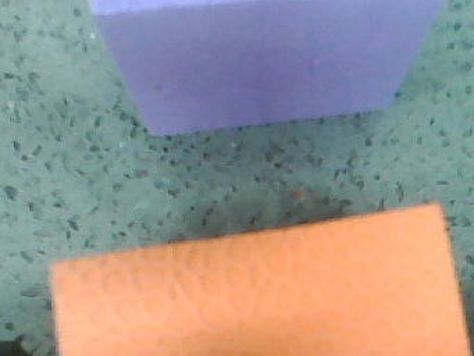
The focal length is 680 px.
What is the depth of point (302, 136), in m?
0.168
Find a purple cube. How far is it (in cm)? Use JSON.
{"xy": [237, 25], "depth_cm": 11.6}
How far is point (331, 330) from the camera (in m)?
0.101
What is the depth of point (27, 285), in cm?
15.9
